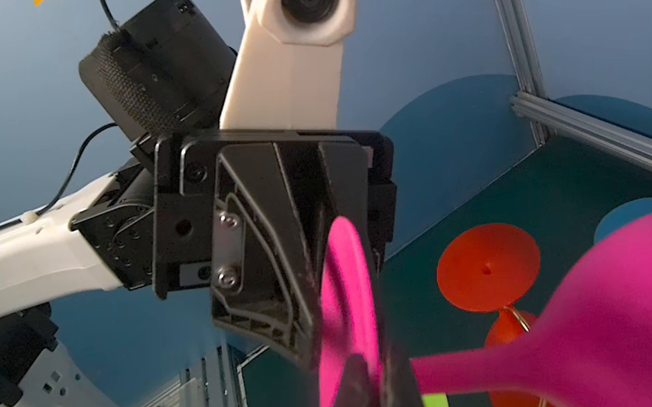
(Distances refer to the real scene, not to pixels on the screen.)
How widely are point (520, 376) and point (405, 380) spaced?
1.98 inches

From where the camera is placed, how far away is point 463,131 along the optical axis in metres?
0.870

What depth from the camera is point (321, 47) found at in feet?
0.586

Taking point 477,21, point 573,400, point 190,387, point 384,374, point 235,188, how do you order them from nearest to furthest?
1. point 384,374
2. point 573,400
3. point 235,188
4. point 477,21
5. point 190,387

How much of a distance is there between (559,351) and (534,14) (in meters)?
0.778

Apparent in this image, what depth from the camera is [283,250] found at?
6.57 inches

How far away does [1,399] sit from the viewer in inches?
16.46

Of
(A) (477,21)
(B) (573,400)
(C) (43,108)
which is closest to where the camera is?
(B) (573,400)

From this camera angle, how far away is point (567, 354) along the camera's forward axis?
123 mm

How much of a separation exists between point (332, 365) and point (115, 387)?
0.882 metres

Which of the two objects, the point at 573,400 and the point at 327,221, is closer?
the point at 573,400

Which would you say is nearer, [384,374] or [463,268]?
[384,374]

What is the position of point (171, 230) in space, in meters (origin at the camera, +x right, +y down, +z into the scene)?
(-0.061, 0.008, 0.199)

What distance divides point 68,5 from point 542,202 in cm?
77.9

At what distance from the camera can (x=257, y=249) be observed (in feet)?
0.601

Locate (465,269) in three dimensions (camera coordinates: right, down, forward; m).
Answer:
(0.105, 0.043, 0.354)

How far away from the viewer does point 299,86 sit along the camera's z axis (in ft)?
0.617

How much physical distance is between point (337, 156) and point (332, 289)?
0.205 feet

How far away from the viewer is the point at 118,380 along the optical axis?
2.945 feet

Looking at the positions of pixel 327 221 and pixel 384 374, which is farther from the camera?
pixel 327 221

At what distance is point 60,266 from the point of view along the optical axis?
0.332 metres

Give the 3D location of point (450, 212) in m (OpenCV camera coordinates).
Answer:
(0.251, 0.010, 0.935)
